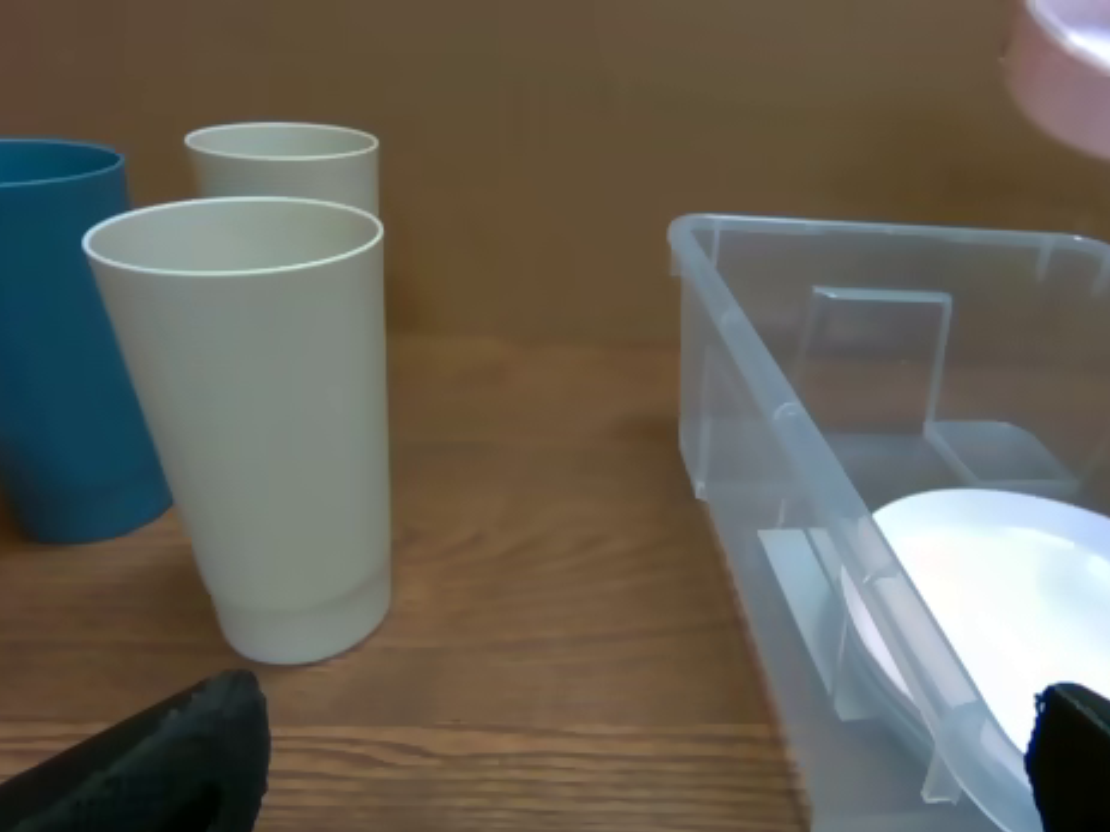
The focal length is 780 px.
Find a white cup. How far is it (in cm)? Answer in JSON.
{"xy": [238, 276], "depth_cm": 22.3}
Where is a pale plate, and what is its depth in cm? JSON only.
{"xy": [1070, 600], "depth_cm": 35.0}
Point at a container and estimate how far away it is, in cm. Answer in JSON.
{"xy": [921, 358], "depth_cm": 49.4}
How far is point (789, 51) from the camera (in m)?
0.518
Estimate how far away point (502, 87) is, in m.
0.519
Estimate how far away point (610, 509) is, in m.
0.421
